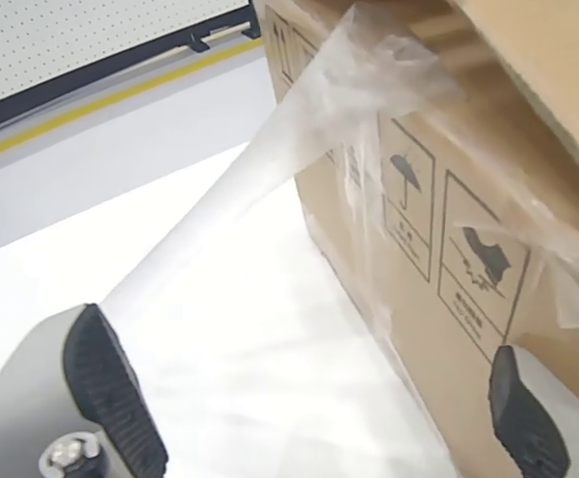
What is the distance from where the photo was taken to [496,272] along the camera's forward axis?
112mm

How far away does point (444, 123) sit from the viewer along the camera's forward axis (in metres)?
0.116

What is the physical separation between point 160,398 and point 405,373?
142mm

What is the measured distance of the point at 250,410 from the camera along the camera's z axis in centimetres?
24.5

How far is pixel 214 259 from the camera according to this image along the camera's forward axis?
33.8 cm

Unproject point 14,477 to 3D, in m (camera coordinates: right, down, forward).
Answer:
(-0.053, 0.045, 0.084)

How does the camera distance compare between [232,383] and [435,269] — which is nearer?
[435,269]

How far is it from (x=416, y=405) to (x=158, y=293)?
0.190 m

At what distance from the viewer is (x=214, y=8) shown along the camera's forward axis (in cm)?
240.5

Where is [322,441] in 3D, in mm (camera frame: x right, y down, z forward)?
(16, 103, 222)

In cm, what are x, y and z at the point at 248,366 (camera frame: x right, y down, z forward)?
(-2.4, 7.5, 26.6)

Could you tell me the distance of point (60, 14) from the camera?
213.1 cm

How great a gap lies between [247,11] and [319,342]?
98.85 inches

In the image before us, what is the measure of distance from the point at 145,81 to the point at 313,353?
7.424 feet

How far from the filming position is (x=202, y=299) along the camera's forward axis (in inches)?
12.31

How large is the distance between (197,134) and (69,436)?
1.829 metres

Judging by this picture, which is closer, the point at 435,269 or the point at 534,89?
the point at 534,89

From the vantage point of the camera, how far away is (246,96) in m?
1.985

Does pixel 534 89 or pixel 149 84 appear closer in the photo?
pixel 534 89

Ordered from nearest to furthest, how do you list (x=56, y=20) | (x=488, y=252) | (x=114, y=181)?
(x=488, y=252), (x=114, y=181), (x=56, y=20)

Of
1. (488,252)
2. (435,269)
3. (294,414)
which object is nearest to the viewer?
(488,252)

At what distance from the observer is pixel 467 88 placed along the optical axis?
121 millimetres

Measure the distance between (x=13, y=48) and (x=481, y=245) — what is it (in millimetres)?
2445
